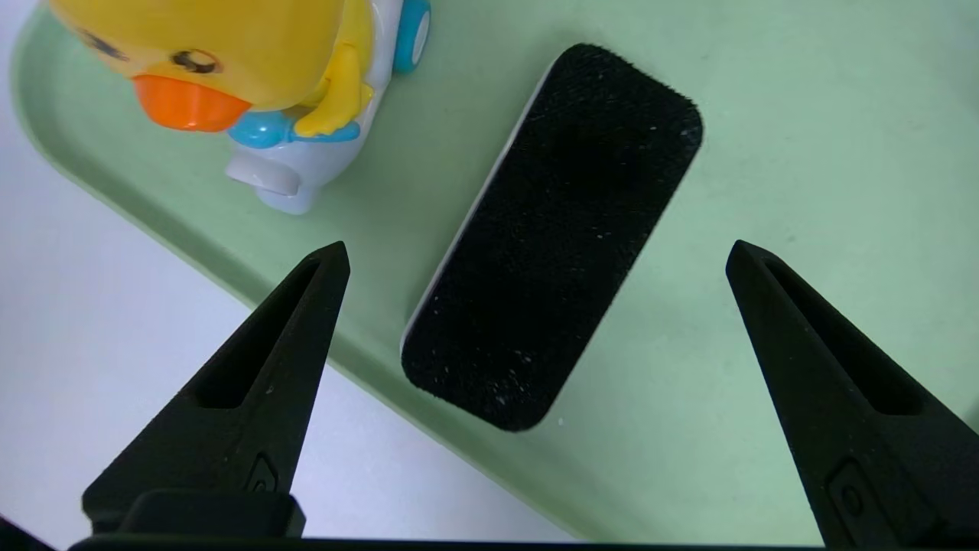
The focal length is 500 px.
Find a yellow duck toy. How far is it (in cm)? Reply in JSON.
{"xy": [229, 46], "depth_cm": 8.3}
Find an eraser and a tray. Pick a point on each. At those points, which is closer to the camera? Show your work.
Eraser: pixel (581, 191), depth: about 15.7 cm
Tray: pixel (803, 153), depth: about 18.8 cm
Comparison: 15.7 < 18.8
Closer to the camera: eraser
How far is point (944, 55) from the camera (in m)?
0.184
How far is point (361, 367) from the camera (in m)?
0.196
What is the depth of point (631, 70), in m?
0.153
